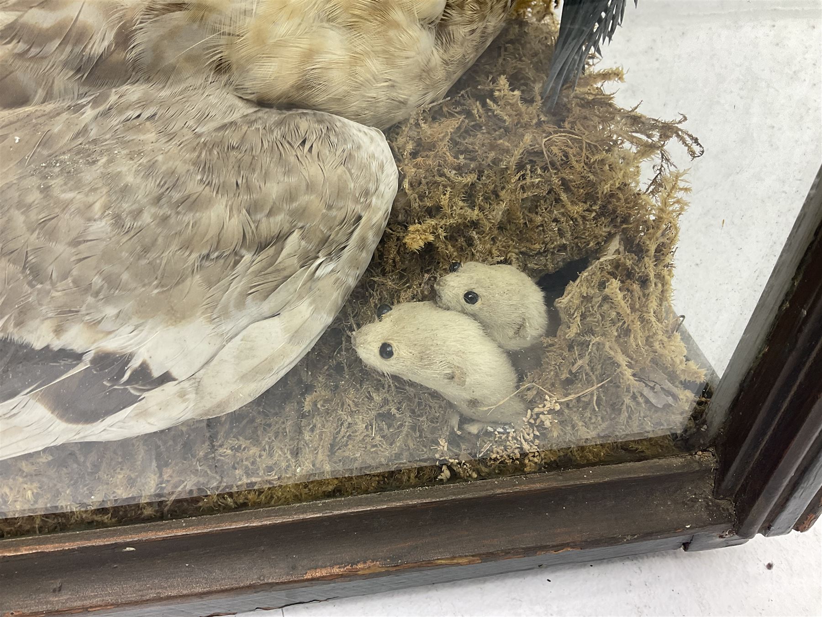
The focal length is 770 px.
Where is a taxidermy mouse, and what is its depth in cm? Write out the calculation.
Position in the image: (445, 361)
Opposite edges: (374, 321), (525, 409)
Size in the image = √((525 - 374)² + (409 - 321)²) = 175 px
Physical size ≈ 7.5 cm
Depth = focal length · physical size / size in the image = 770 · 7.5 / 175 = 33.0 cm
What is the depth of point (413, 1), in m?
0.313
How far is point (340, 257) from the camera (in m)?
0.318
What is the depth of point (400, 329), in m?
0.329
